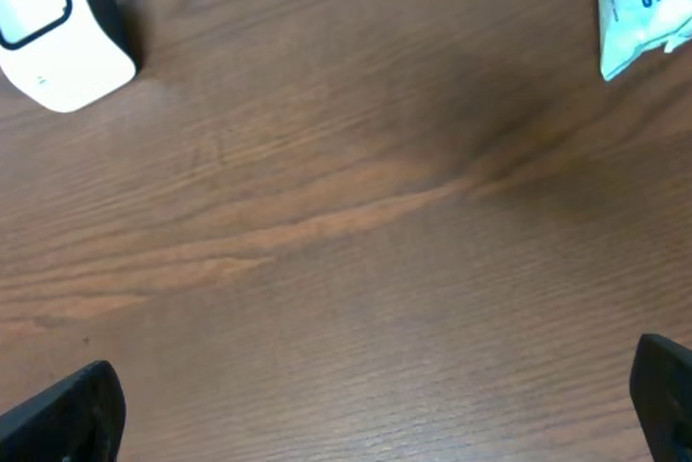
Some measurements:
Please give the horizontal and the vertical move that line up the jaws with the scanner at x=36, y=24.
250 millimetres left and 41 millimetres up to line up with the scanner at x=36, y=24.
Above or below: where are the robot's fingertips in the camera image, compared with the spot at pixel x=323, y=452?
The robot's fingertips appear above the spot at pixel x=323, y=452 in the camera image.
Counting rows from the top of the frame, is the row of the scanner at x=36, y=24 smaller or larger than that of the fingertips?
The row number is smaller for the scanner at x=36, y=24.
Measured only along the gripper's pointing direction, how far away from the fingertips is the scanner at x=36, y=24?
Roughly 331 millimetres ahead of the tips.
